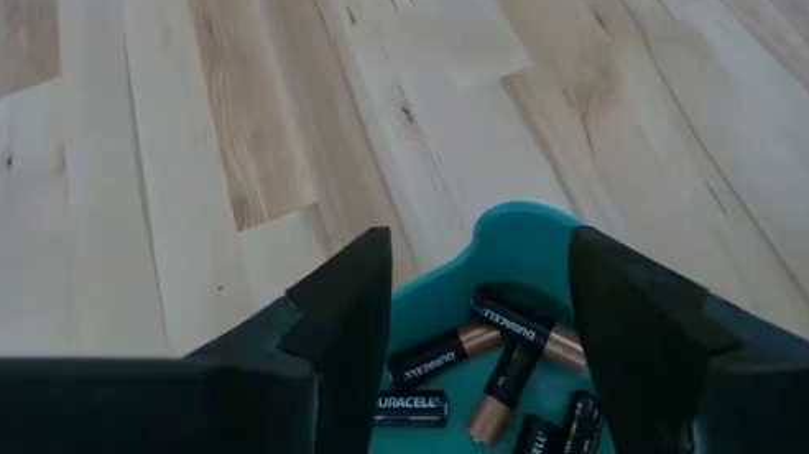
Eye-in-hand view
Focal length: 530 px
Is the straight-line distance between the gripper's fingertips and the teal bin at (518, 249) at most 150 mm? Reply YES or NO.
YES
Which direction in the image, down or up, should the teal bin at (518, 249) be moved toward the small dark battery at (408, 410)?
Down
Determine whether the gripper lies to the right or left of the small dark battery at (408, 410) in image coordinates.
Right
Would the fingertips end up beyond the small dark battery at (408, 410) if the gripper moved forward exactly 100 mm? Reply YES or NO.
YES
